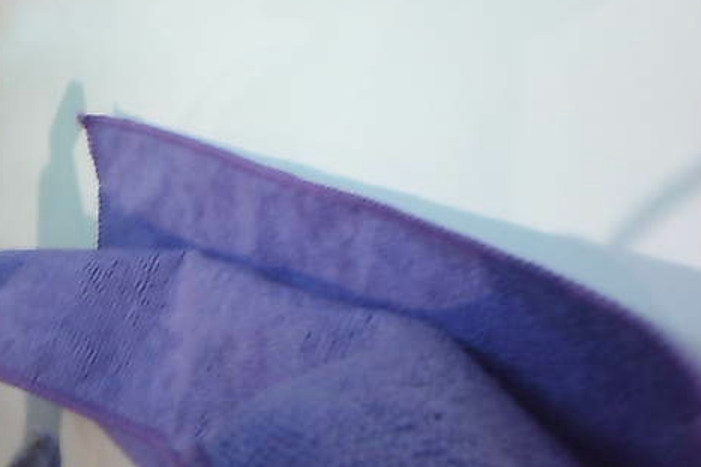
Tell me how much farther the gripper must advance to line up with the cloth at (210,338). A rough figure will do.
9cm

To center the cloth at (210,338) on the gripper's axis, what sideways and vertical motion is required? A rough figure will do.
1cm left, 7cm down

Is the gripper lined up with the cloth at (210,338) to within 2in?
no

